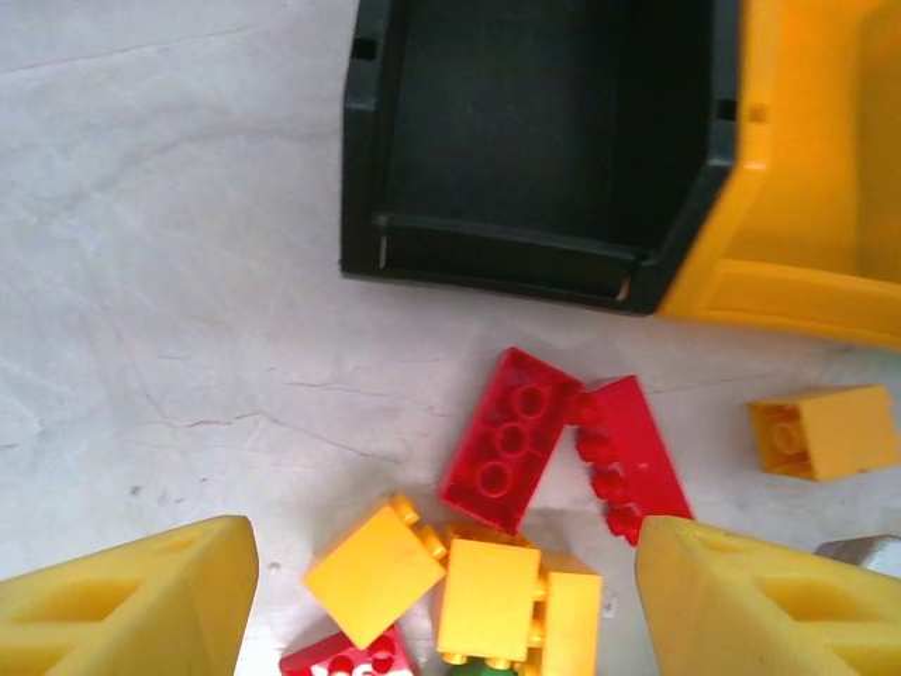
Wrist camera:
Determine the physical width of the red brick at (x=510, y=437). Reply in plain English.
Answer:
The red brick at (x=510, y=437) measures 3.3 cm across.
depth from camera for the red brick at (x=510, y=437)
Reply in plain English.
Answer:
The z-distance from the camera to the red brick at (x=510, y=437) is 21.1 cm.
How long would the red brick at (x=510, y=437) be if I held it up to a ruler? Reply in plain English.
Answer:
At full length, the red brick at (x=510, y=437) measures close to 6.4 cm.
